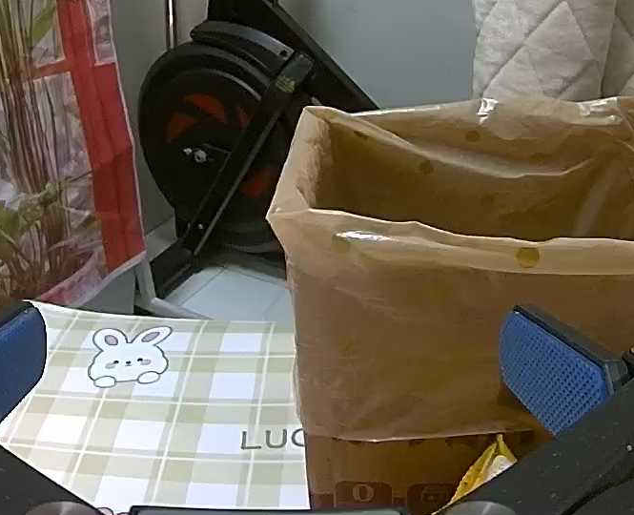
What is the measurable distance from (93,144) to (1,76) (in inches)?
8.70

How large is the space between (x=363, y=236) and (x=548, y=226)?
0.216m

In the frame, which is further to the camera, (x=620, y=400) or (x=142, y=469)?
(x=142, y=469)

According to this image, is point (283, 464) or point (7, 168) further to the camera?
point (7, 168)

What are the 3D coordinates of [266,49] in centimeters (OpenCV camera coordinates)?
(-9.0, -37.3, 124.9)

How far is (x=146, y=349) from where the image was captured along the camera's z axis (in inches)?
23.77

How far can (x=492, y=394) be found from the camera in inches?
13.35

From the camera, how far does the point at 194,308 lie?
144.3cm

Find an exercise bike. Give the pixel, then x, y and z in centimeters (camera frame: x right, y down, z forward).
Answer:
(238, 69), at (-14.5, -34.7, 129.2)

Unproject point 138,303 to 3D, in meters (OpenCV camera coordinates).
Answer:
(-0.349, 0.097, 1.388)

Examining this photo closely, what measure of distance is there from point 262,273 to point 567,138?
113.2 centimetres

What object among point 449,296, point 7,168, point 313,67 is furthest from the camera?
point 313,67

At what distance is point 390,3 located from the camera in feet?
4.654

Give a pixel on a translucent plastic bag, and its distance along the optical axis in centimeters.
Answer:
(552, 164), 46.3 centimeters

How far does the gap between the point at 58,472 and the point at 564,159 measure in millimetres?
415

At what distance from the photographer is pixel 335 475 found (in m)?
0.398

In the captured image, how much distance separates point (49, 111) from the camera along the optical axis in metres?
1.040

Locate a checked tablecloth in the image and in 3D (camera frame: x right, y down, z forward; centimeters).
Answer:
[180,402], at (-10.4, 11.5, 54.5)

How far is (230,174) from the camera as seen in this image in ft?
4.731

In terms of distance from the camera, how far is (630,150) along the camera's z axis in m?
0.448
